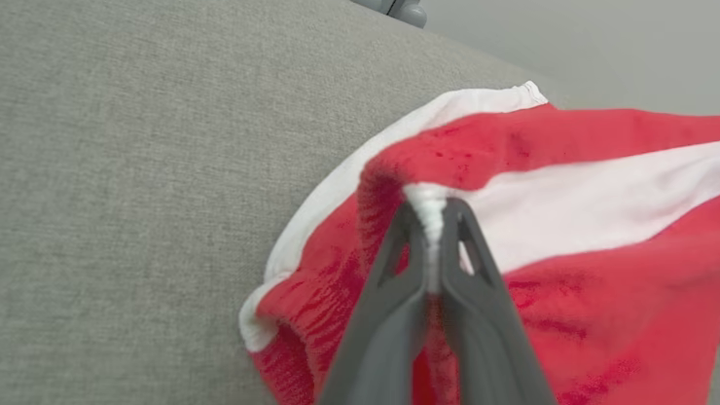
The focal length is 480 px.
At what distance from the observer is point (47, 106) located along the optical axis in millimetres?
189

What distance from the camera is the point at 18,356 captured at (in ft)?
0.467

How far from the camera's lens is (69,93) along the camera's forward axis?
0.643ft

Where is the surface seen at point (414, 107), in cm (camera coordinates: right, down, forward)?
(3.2, -5.6, 27.8)

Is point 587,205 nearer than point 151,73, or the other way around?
point 587,205

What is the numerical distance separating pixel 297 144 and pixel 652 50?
0.756 m

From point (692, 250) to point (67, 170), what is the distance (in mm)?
217

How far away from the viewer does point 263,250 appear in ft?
0.608

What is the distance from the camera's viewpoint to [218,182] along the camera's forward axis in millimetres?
195

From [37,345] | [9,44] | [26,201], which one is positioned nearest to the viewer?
[37,345]

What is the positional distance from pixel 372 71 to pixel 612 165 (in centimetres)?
16.1

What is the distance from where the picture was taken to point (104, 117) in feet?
0.640

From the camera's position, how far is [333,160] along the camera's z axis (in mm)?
224

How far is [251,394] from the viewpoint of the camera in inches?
6.17

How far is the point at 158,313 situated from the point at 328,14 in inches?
8.74

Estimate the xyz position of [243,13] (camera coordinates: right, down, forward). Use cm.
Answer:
(-6.4, -10.6, 27.5)

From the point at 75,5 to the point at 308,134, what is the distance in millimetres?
115

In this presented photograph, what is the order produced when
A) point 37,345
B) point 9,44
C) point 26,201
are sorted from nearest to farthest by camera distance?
point 37,345 → point 26,201 → point 9,44

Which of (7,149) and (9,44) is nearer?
(7,149)

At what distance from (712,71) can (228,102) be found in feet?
2.994

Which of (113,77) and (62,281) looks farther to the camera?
(113,77)

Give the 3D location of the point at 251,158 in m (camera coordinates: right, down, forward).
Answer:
(-0.044, -0.019, 0.208)

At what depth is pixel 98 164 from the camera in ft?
0.598
